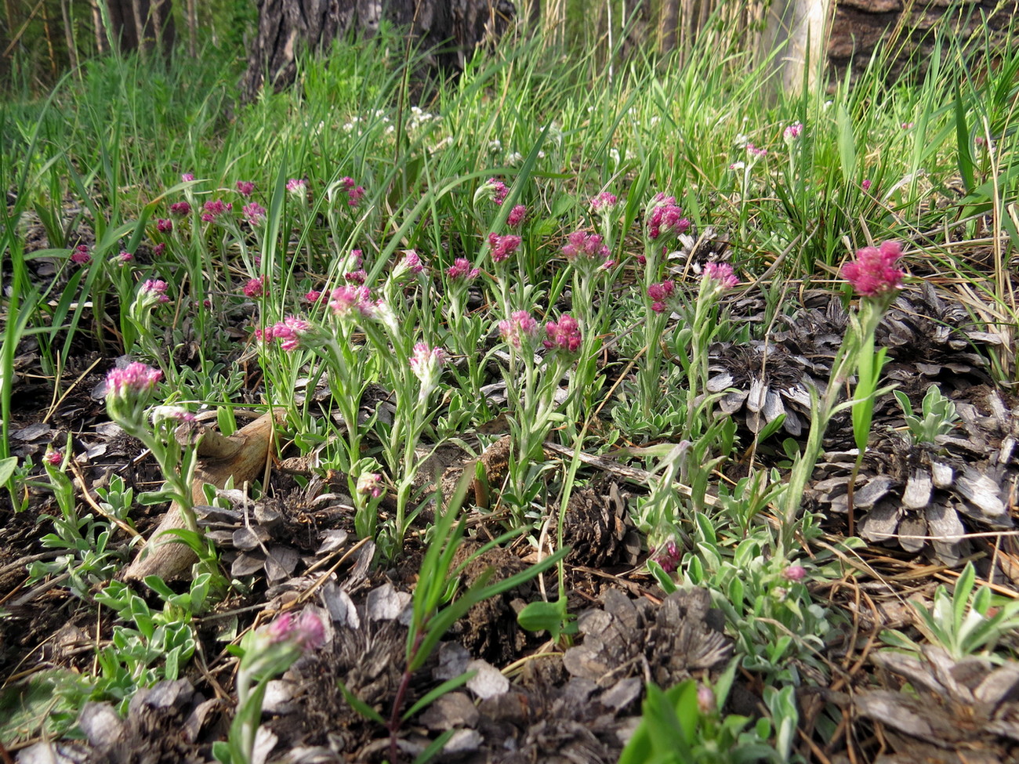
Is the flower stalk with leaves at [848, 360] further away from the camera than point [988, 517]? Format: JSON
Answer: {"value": false}
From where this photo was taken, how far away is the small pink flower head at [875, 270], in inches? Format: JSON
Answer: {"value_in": 9.4}
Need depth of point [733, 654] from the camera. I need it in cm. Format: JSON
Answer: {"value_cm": 25.1}
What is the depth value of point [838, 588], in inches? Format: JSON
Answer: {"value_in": 11.4}
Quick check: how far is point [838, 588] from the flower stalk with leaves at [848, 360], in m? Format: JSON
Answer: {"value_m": 0.099}
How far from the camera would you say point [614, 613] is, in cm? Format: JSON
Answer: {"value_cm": 25.9}
